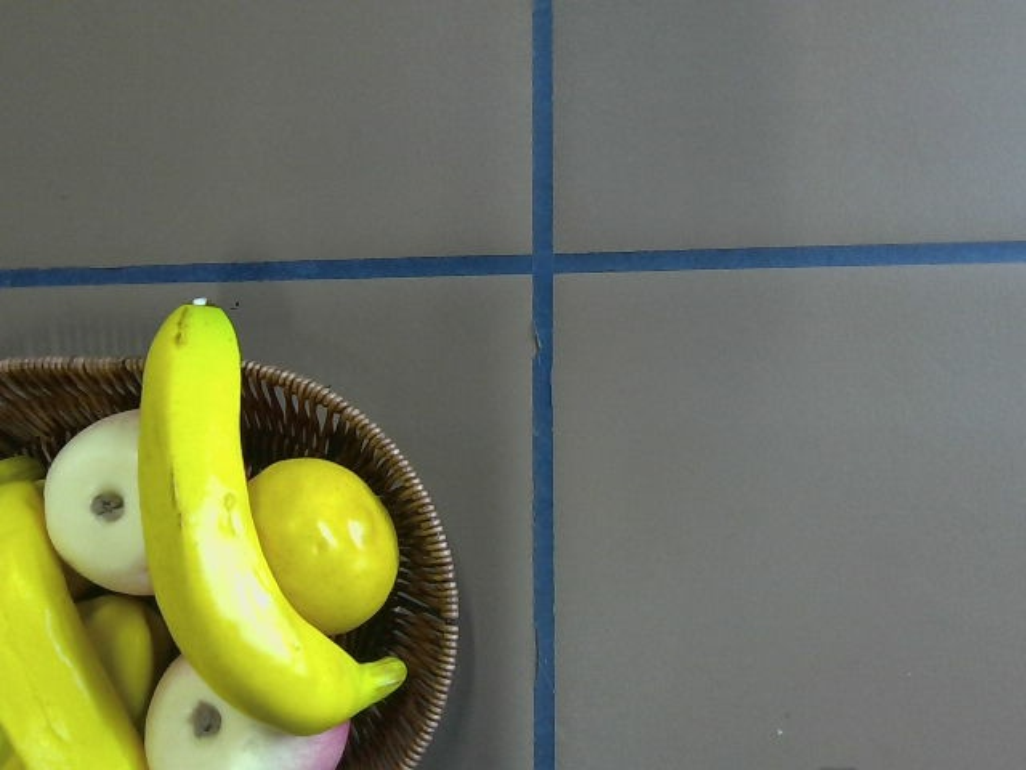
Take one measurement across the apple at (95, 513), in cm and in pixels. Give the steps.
Physical size ~ 6.7 cm
Edge pixels: (89, 425), (101, 585)
Apparent size = sqrt((101 - 89)**2 + (585 - 425)**2) = 160 px
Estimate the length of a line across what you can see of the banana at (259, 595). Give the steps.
Physical size ~ 15.7 cm
Edge pixels: (144, 366), (327, 728)
Apparent size = sqrt((327 - 144)**2 + (728 - 366)**2) = 406 px
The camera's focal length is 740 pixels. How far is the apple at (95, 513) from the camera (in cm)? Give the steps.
Distance from the camera = focal length * physical size / apparent size = 740 * 6.7 / 160 = 31.0 cm
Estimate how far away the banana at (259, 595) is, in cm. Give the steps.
Distance from the camera = focal length * physical size / apparent size = 740 * 15.7 / 406 = 28.6 cm
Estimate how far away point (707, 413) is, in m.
0.357
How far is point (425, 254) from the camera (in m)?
0.373
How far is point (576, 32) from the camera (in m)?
0.368
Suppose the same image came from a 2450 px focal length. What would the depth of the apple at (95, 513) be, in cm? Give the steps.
Distance from the camera = focal length * physical size / apparent size = 2450 * 6.7 / 160 = 102.6 cm
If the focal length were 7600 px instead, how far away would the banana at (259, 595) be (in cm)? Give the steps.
Distance from the camera = focal length * physical size / apparent size = 7600 * 15.7 / 406 = 293.9 cm
